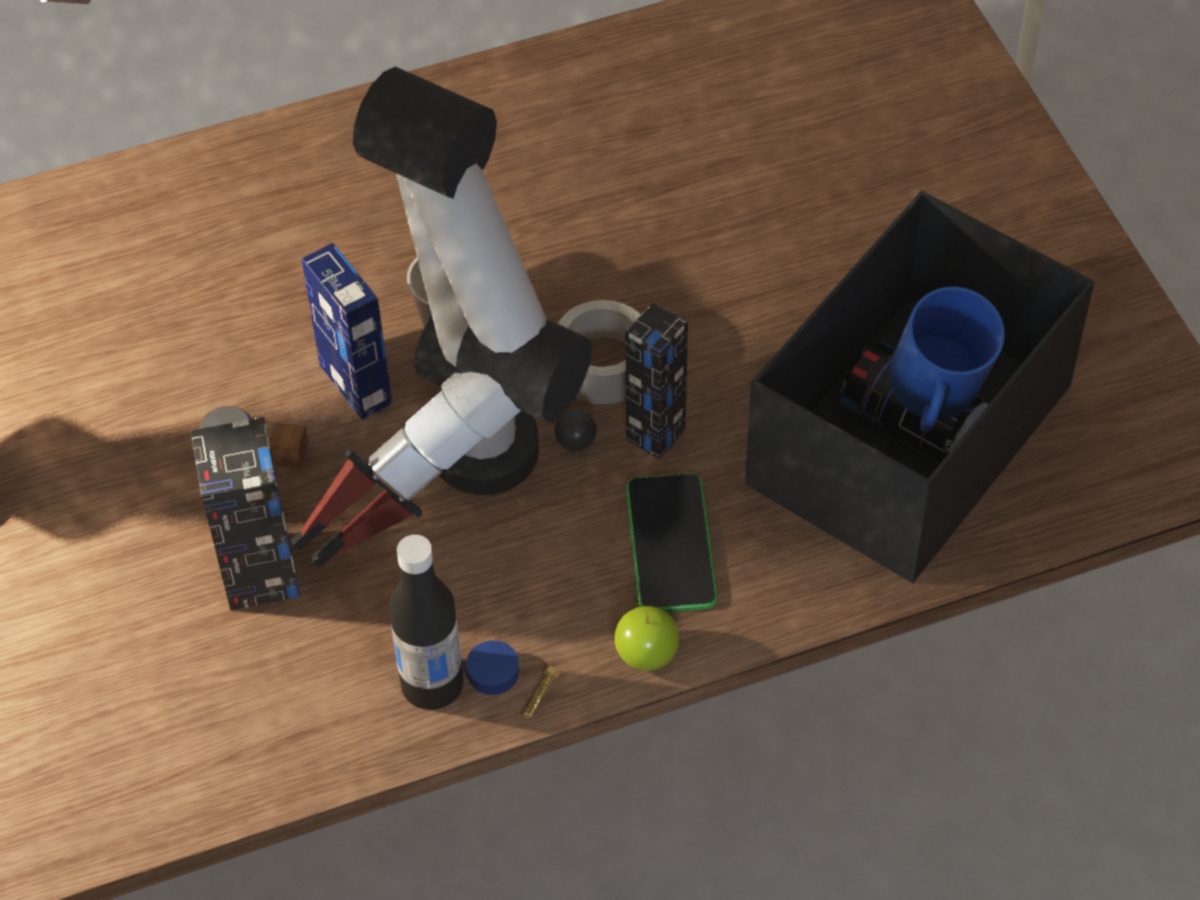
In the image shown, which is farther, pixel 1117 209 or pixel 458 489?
pixel 1117 209

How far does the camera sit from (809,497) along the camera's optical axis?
2456 mm

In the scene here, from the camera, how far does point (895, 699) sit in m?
3.213

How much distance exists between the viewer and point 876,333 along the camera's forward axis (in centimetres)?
261.6

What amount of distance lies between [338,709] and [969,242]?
0.782 m

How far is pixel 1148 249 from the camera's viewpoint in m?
3.645

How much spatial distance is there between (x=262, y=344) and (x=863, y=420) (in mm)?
633

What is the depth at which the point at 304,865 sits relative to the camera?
3087mm

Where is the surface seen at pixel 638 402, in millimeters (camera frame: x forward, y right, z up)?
(2482, 38, 47)

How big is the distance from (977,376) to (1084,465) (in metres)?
0.218

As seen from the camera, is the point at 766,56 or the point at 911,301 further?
the point at 766,56

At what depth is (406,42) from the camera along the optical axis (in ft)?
12.832

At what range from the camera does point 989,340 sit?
7.938ft

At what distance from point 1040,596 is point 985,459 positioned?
906mm

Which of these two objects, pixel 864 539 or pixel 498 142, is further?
pixel 498 142

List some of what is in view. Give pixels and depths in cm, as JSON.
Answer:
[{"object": "ball", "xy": [575, 430], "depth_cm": 251.0}, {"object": "box", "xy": [656, 380], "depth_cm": 243.2}]

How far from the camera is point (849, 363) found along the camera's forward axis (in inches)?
101.97

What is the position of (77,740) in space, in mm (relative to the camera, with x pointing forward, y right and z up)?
(2356, -492, -273)
